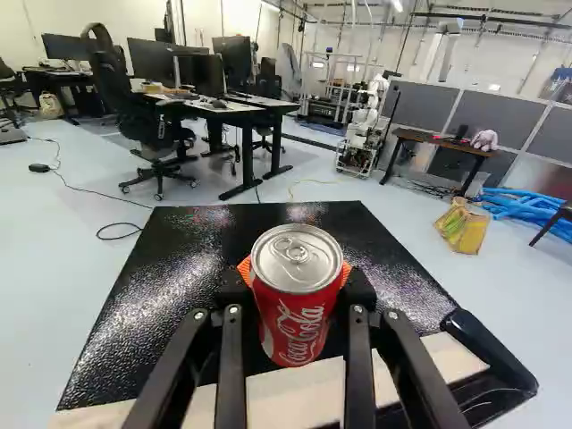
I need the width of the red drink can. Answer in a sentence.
The estimated width of the red drink can is 2.0 inches.

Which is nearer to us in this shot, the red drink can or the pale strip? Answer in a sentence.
Checking the red drink can against the pale strip, the one with less depth is the red drink can.

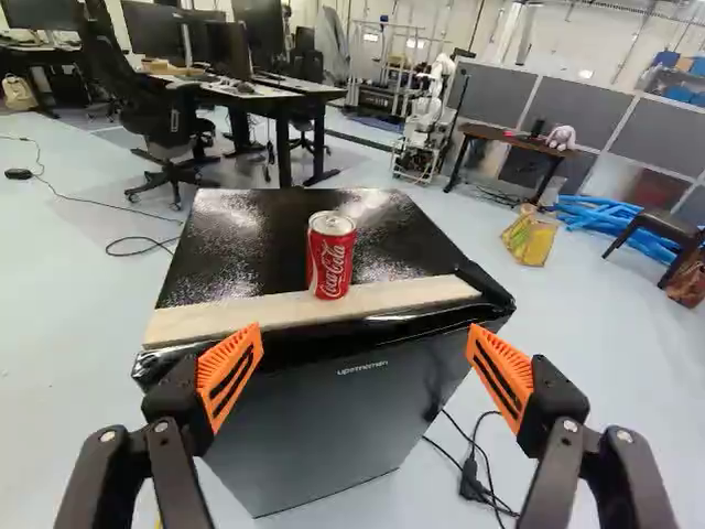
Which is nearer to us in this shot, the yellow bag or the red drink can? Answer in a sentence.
Checking the yellow bag against the red drink can, the one with less depth is the red drink can.

